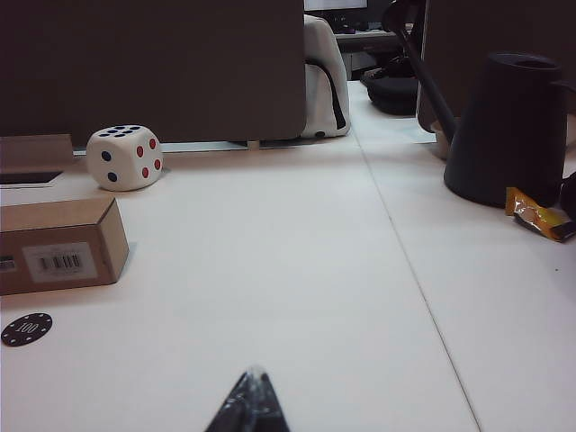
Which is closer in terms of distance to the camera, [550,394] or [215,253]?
[550,394]

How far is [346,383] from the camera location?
290mm

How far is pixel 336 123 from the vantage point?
0.809m

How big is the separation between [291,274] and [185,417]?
0.172 m

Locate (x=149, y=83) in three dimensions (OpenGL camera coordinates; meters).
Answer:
(-0.250, 0.229, -0.716)

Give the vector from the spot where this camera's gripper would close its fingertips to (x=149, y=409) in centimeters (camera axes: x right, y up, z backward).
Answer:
(-8.7, -9.4, -18.1)

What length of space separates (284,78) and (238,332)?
1.640ft

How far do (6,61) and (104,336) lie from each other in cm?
60.8

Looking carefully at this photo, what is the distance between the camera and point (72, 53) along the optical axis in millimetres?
692

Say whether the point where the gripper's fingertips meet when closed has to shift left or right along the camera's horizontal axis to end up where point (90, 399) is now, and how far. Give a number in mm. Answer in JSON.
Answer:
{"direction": "left", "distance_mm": 132}

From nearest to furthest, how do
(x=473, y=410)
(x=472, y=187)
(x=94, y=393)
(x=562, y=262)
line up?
(x=473, y=410) → (x=94, y=393) → (x=562, y=262) → (x=472, y=187)

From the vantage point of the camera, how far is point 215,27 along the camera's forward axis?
2.204ft

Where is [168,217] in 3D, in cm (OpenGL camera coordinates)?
(-16.3, -0.3, -53.6)

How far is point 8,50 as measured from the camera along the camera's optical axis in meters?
0.691

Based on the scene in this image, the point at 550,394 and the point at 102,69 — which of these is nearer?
the point at 550,394

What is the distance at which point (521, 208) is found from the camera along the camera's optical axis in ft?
1.595

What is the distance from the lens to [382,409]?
10.65 inches

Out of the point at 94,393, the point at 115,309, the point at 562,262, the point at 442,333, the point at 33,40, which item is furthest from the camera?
the point at 33,40

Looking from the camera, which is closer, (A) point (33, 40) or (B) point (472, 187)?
(B) point (472, 187)

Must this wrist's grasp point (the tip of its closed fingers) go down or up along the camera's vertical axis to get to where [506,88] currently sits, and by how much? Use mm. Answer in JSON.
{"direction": "up", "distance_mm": 186}

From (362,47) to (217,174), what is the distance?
3288mm

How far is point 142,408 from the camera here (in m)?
0.278

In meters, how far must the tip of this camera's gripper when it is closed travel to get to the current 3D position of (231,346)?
0.244

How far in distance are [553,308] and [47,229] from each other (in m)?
0.452

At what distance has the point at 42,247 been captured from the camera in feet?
1.250

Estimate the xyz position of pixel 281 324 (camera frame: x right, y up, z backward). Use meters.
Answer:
(-0.010, -0.093, -0.346)

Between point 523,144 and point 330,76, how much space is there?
1.256 ft
